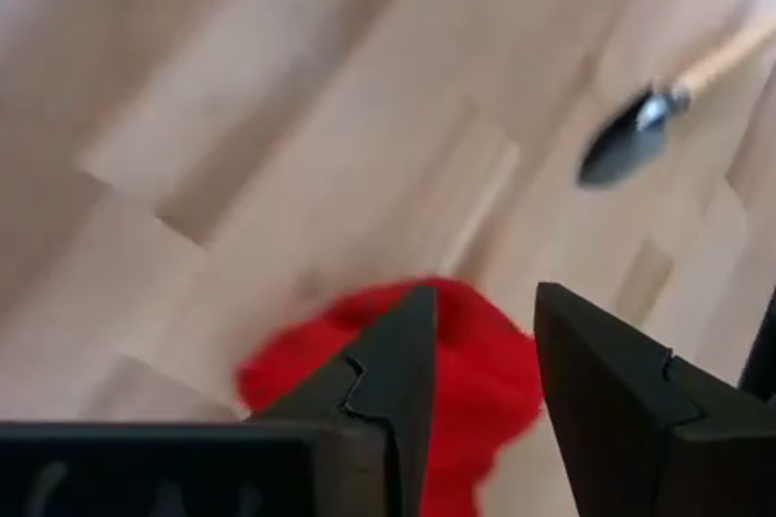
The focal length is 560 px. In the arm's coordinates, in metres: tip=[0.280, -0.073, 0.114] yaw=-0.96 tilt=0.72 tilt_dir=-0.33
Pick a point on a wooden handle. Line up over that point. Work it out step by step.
Wooden handle: at (764, 31)
Where the gripper would land: (284, 283)
Offset right in the image: about 0.271 m
Offset up in the image: about 0.140 m
Image right, in the arm's axes = (cos(yaw), sin(yaw)) = (cos(-0.96), sin(-0.96)) = (0.574, -0.819)
Image up, in the arm's axes = (-sin(yaw), cos(yaw)) = (0.819, 0.574)
Move = offset right * image right + offset up * image up = 0.271 * (0.574, -0.819) + 0.140 * (0.819, 0.574) = (0.270, -0.142) m
New position = tip + move = (0.280, -0.073) + (0.270, -0.142) = (0.550, -0.215) m
Length of the move = sqrt(0.270^2 + (-0.142)^2) = 0.305 m
Lined up before moving (within 0.02 m)? 0.305 >= 0.02, so no
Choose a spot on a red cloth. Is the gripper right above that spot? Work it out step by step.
Red cloth: at (468, 413)
Where the gripper would land: (284, 283)
Offset right in the image: about 0.042 m
Offset up in the image: about -0.040 m
Image right, in the arm's axes = (cos(yaw), sin(yaw)) = (cos(-0.96), sin(-0.96)) = (0.574, -0.819)
Image up, in the arm's axes = (-sin(yaw), cos(yaw)) = (0.819, 0.574)
Move = offset right * image right + offset up * image up = 0.042 * (0.574, -0.819) + (-0.040) * (0.819, 0.574) = (-0.009, -0.057) m
New position = tip + move = (0.280, -0.073) + (-0.009, -0.057) = (0.271, -0.130) m
Length of the move = sqrt((-0.009)^2 + (-0.057)^2) = 0.058 m
Lined up (within 0.02 m)? 0.058 >= 0.02, so no
